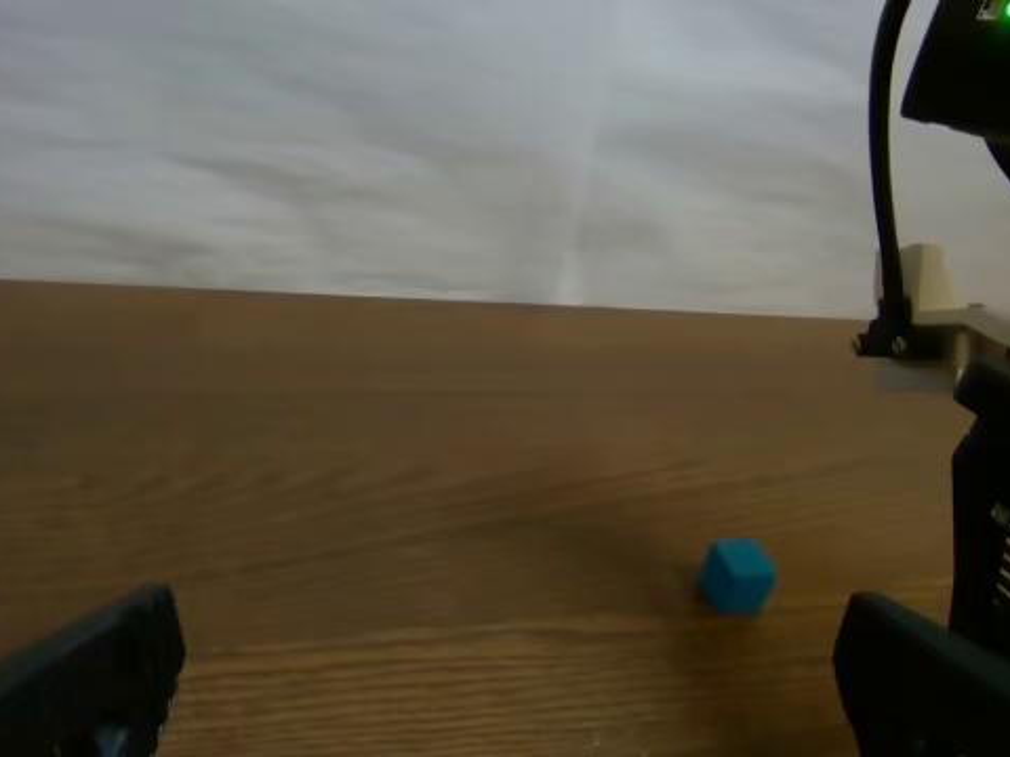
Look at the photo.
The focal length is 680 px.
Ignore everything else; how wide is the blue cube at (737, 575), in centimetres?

3.9cm.

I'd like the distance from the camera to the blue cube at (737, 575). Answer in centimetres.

34.5cm.

